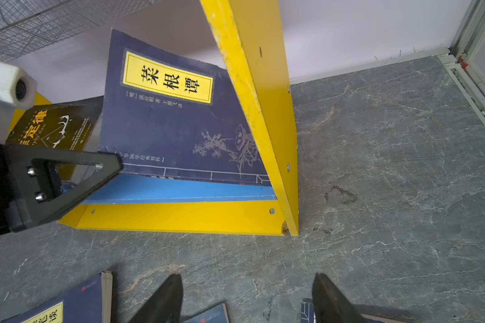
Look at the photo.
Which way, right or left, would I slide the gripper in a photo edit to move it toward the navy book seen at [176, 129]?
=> Left
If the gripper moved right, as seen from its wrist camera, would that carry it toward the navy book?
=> No
